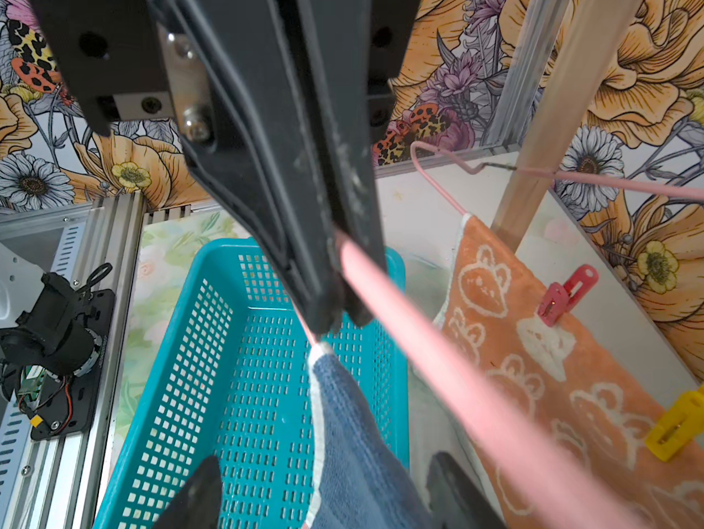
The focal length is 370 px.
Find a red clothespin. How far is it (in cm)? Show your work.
Pixel: (561, 297)
Edge pixels: (539, 316), (593, 268)
Span in the image = √((593 - 539)² + (316 - 268)²) = 72 px
Actual span ≈ 4.8 cm
Distance from the camera = focal length · actual span / span in the image = 370 · 4.8 / 72 = 24.7 cm
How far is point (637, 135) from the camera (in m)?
0.473
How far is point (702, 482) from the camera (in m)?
0.189
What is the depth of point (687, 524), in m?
0.207
